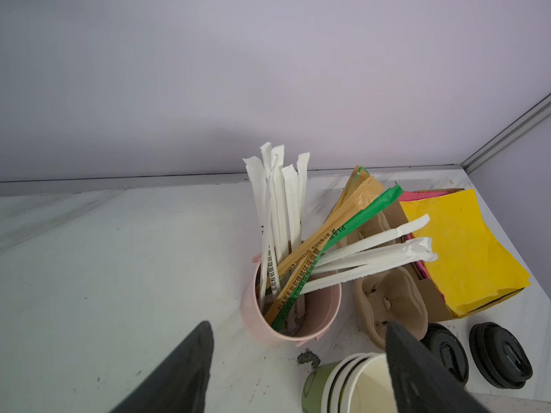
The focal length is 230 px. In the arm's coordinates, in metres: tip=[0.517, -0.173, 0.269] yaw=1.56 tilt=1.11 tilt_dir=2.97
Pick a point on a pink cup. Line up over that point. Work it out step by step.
Pink cup: at (321, 302)
Spot straight below the gripper: (239, 367)
Gap right in the image ≈ 0.079 m
Gap up in the image ≈ 0.057 m
Image right, in the arm's axes = (cos(yaw), sin(yaw)) = (cos(1.56), sin(1.56)) = (0.011, 1.000)
Image up, in the arm's axes = (-sin(yaw), cos(yaw)) = (-1.000, 0.011)
Move = gap right · image right + gap up · image up = 0.079 · (0.011, 1.000) + 0.057 · (-1.000, 0.011) = (-0.056, 0.080) m
Goal = tip + move = (0.517, -0.173) + (-0.056, 0.080) = (0.461, -0.093) m
Length of the move = √((-0.056)² + 0.080²) = 0.098 m
Lined up before moving (within 0.02 m)? 0.098 ≥ 0.02, so no
